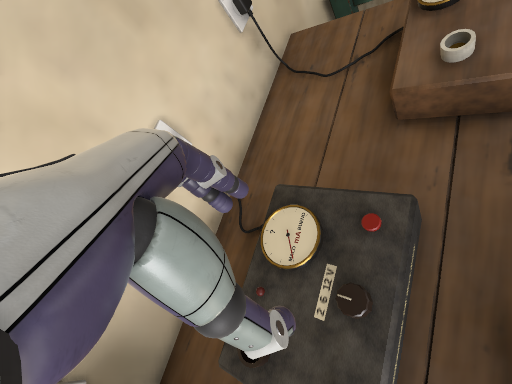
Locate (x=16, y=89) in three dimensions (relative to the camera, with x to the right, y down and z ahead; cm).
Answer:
(-30.1, -12.9, 33.3)

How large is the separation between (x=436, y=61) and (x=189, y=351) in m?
0.673

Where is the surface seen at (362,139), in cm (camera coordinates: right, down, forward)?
(20.7, -10.2, 51.6)

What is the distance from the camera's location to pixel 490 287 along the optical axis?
331mm

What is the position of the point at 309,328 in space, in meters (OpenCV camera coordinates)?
(0.069, 0.175, 0.340)

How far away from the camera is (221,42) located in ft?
1.937

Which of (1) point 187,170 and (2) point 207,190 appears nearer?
(1) point 187,170

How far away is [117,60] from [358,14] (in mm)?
590

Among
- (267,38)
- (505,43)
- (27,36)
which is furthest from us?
(267,38)

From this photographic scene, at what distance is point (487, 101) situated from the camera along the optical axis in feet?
1.284

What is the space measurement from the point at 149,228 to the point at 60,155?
1.281ft

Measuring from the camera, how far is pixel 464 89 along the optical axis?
1.264 ft

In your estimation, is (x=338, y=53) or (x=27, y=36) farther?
(x=338, y=53)

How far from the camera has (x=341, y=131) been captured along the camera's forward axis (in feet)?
1.806

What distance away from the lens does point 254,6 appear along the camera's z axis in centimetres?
66.5

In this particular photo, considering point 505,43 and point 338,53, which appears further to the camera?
point 338,53

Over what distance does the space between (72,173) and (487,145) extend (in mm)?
517

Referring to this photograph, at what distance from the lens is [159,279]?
79 millimetres

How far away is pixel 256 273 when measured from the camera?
16.38 inches

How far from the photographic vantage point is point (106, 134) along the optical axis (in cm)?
42.0

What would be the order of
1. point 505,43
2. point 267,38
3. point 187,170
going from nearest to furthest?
point 187,170, point 505,43, point 267,38

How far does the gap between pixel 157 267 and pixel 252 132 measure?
0.648m

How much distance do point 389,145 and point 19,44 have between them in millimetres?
567
